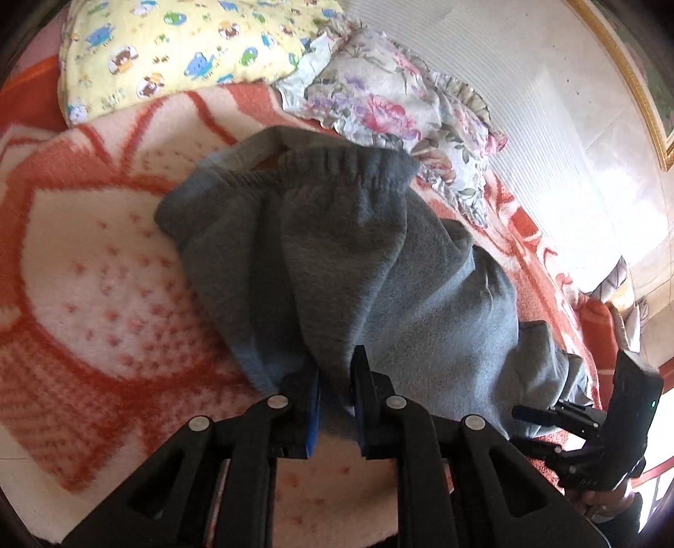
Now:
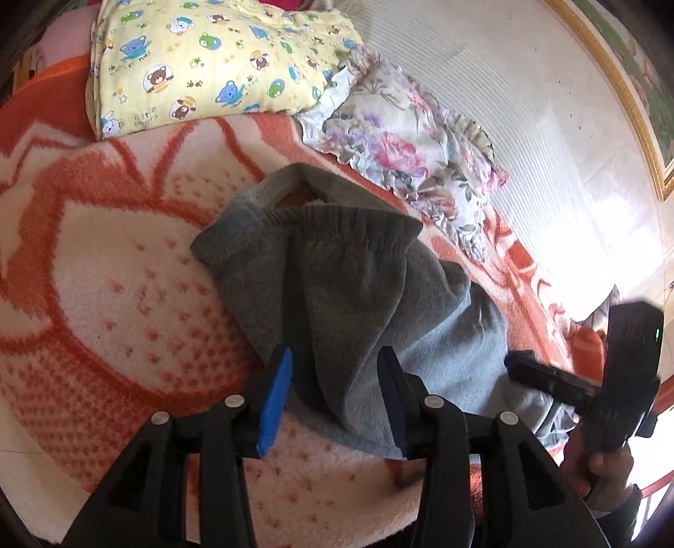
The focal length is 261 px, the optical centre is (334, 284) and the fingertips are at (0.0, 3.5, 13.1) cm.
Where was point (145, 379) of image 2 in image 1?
[106, 364]
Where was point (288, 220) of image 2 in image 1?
[262, 182]
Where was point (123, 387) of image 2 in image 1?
[85, 374]
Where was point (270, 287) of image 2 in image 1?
[233, 250]
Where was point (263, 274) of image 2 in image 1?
[225, 237]
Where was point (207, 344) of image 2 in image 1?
[170, 321]
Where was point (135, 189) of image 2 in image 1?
[102, 170]
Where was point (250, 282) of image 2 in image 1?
[210, 247]
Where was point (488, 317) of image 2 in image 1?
[495, 283]
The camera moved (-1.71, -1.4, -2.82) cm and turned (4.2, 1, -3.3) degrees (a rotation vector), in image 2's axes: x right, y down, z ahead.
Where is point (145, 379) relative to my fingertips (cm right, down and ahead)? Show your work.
Match in image 1: (106, 364)
Lens distortion: too large to triangulate
Depth by eye: about 12.3 cm
Right of the camera: about -11.8 cm
Down from the camera: about 5.9 cm
From the fingertips = (right, down, depth) - fingertips = (-11.8, 5.9, 12.3) - (0.0, 3.5, 13.1) = (-11.8, 2.4, -0.8) cm
Is that point where the fingertips would close? no
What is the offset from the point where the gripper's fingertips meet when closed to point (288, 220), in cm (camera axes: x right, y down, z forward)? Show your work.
Match in image 1: (262, 182)
Lens distortion: too large to triangulate
Depth by eye: about 20.7 cm
Right of the camera: about -3.8 cm
Down from the camera: about -5.2 cm
From the fingertips = (right, down, depth) - fingertips = (-3.8, -5.2, 20.7) - (0.0, 3.5, 13.1) = (-3.8, -8.7, 7.6) cm
Is that point where the fingertips would close? no
